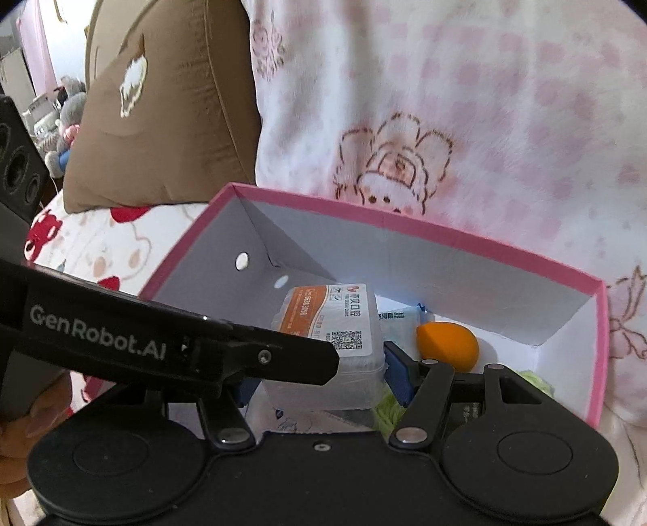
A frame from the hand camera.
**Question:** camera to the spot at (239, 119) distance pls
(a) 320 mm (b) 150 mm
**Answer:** (a) 320 mm

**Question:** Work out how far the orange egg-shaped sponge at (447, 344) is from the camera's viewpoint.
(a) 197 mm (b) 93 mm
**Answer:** (a) 197 mm

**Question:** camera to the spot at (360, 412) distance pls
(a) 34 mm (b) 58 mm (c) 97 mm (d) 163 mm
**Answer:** (d) 163 mm

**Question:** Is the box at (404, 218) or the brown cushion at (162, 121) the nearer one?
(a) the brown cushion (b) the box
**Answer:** (b) the box

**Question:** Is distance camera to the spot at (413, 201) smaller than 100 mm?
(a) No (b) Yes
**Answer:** (a) No

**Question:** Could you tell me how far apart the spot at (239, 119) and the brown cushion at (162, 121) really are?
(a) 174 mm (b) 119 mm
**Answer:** (b) 119 mm

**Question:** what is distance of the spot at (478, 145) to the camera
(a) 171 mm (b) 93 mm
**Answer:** (a) 171 mm

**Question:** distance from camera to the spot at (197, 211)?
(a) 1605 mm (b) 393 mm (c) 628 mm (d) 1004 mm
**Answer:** (b) 393 mm

